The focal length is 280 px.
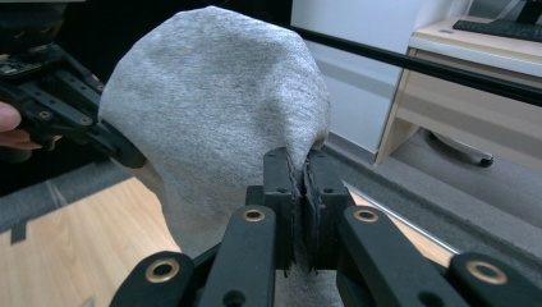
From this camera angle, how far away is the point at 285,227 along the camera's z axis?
0.258ft

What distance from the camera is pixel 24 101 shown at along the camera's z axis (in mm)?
184

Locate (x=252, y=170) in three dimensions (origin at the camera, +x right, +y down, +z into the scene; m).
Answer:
(-0.008, 0.007, 0.120)

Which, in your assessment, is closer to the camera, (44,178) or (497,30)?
(497,30)

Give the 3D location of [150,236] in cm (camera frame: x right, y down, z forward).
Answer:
(-21.1, 14.5, 48.4)

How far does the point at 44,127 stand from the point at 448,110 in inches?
56.81

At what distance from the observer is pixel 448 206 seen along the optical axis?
1.353 meters

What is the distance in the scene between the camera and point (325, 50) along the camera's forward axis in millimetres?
1554

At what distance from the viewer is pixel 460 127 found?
4.062ft

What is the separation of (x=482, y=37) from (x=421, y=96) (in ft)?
1.031

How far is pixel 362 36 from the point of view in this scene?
1.340 metres

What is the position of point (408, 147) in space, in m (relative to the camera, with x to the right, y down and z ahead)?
(0.874, -0.035, 1.755)

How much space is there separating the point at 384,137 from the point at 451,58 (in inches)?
19.99

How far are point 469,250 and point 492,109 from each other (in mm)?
592

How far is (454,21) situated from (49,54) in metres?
1.686

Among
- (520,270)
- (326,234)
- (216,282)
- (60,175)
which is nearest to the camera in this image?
(216,282)

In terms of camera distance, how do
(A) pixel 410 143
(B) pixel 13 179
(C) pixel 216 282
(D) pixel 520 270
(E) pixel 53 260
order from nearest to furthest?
(C) pixel 216 282
(E) pixel 53 260
(D) pixel 520 270
(B) pixel 13 179
(A) pixel 410 143

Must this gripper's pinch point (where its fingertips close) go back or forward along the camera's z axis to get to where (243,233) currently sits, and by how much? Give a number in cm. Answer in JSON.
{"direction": "back", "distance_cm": 5.0}

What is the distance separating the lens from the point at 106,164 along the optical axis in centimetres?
157.3

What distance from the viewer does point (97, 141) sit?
0.202 m

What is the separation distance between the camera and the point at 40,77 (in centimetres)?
20.8

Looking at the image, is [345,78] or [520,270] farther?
[345,78]

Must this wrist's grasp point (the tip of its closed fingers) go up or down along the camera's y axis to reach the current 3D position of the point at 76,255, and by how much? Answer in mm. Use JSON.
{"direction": "down", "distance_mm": 160}

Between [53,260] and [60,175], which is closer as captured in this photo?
[53,260]

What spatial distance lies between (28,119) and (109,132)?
0.159 feet

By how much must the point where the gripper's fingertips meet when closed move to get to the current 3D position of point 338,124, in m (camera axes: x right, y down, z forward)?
(0.405, -0.181, 1.589)

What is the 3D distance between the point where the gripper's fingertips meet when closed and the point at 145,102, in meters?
0.104
